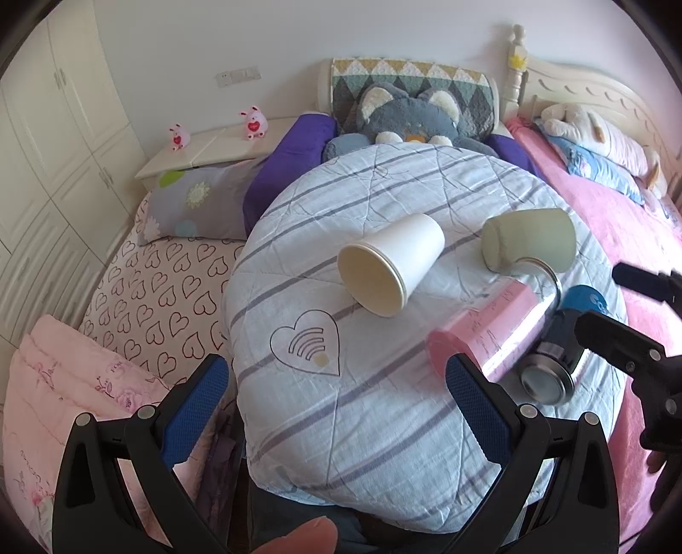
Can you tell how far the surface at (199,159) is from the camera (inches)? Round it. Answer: 41
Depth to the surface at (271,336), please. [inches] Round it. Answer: 9
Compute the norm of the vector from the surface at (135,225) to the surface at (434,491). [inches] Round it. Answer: 62
